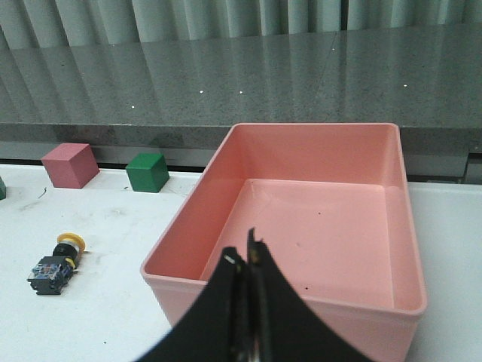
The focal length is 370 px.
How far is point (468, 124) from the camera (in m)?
0.513
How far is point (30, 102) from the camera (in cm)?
81.0
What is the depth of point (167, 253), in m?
0.385
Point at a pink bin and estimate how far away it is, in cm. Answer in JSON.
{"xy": [320, 190], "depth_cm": 57.3}
